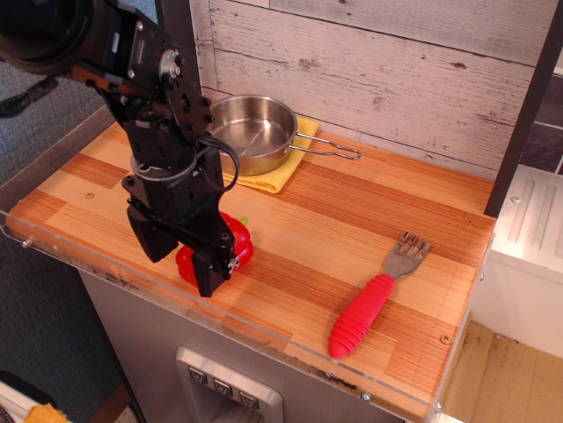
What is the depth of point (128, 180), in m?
0.38
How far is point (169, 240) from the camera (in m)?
0.41
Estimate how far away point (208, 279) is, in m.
0.36
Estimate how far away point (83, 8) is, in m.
0.20
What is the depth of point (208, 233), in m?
0.34
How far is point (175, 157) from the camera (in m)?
0.31
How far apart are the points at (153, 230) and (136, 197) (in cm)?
3.4
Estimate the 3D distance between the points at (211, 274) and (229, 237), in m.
0.03
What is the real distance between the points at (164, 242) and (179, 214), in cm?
7.5
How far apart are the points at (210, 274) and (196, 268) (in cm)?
1.1
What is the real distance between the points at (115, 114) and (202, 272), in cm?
11.8
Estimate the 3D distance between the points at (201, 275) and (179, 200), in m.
0.06
